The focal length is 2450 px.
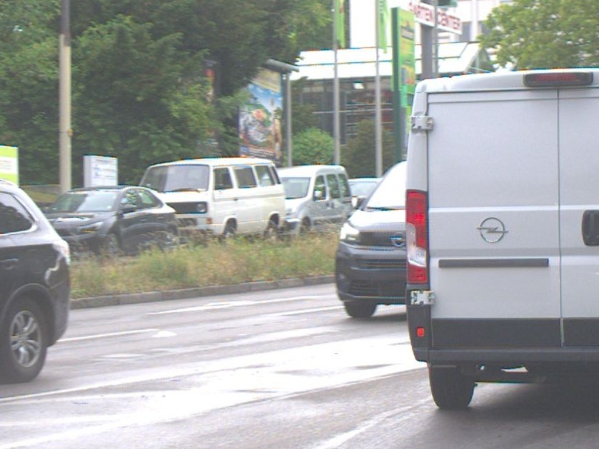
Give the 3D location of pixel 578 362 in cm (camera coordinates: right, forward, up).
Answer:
(168, 1493, -83)

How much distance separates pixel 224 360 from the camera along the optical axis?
2136cm

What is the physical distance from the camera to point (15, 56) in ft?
172

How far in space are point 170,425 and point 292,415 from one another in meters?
0.78

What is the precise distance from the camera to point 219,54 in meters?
59.4

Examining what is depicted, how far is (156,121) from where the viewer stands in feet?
192

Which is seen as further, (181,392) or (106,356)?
(106,356)

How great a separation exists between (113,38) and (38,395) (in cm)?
4164

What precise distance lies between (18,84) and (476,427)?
45852mm

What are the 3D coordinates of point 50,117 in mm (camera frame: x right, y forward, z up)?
(-6141, 60074, 2630)

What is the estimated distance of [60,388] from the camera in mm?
18366

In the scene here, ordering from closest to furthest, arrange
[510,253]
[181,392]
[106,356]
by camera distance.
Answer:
[510,253], [181,392], [106,356]

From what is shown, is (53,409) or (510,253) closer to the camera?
(510,253)

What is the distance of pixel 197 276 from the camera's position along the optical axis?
3507 cm

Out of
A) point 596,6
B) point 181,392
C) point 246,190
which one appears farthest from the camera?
point 596,6

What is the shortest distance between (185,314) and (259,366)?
8484 millimetres

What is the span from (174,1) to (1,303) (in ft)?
137

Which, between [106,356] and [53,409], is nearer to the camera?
[53,409]

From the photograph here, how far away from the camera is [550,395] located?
51.9 ft

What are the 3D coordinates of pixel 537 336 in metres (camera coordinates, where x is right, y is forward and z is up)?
(1.45, 15.00, -0.68)

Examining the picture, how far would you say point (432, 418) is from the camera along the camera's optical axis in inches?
629

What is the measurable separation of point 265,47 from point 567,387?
48.5 m

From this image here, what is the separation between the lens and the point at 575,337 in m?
15.0
